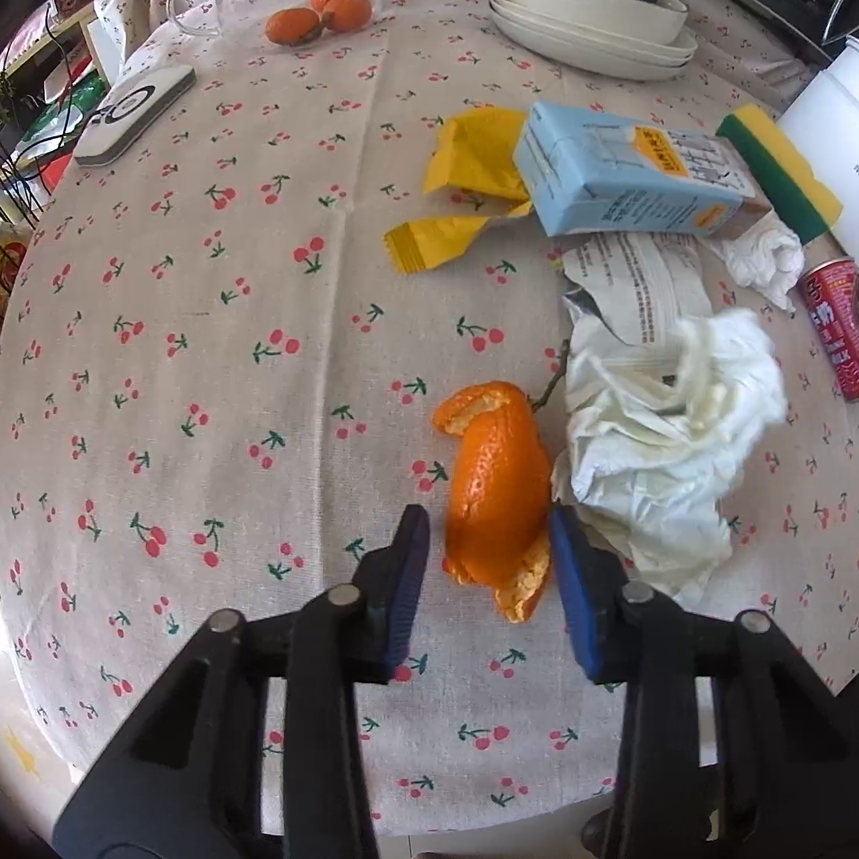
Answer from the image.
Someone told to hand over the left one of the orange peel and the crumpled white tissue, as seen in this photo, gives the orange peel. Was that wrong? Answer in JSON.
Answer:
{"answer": "no"}
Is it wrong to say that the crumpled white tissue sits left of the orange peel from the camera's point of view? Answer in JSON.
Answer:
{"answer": "yes"}
